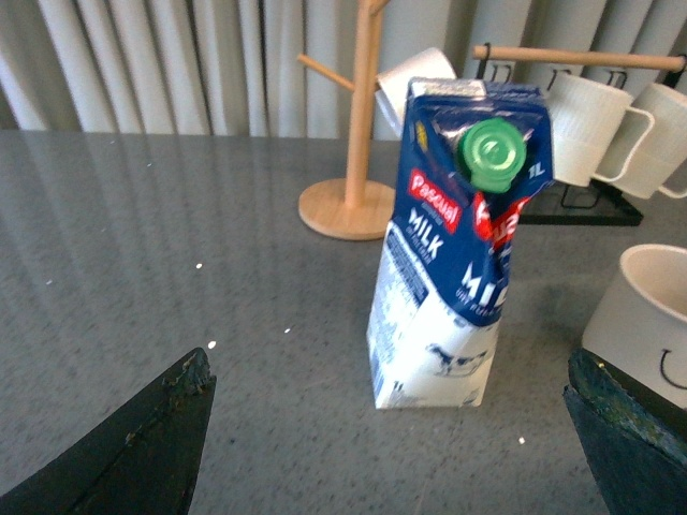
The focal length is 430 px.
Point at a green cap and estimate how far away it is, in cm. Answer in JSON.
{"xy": [492, 150], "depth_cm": 19.3}
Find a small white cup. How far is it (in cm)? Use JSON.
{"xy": [587, 109], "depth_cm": 41.7}
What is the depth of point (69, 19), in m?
0.555
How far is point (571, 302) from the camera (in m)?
0.404
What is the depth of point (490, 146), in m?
0.193
